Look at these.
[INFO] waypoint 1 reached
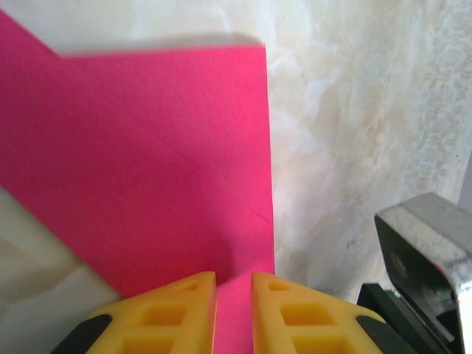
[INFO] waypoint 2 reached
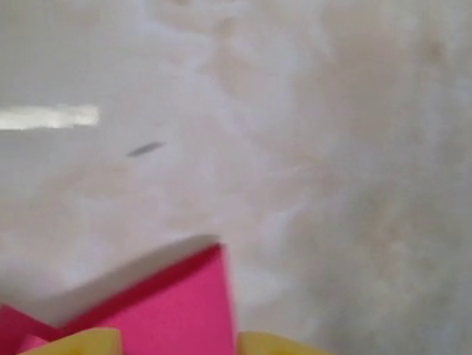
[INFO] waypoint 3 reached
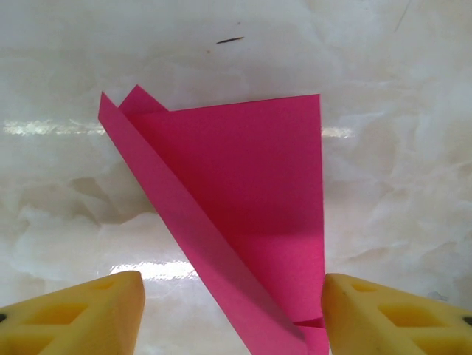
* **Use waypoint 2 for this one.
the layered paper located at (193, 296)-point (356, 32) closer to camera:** the layered paper located at (193, 296)
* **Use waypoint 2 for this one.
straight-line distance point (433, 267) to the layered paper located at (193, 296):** 155 millimeters
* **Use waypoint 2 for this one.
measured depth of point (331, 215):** 212 millimeters
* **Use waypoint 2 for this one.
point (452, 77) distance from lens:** 273 millimeters
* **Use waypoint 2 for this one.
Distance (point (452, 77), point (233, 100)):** 148 millimeters
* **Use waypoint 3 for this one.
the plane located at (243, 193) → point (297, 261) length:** 38 millimeters
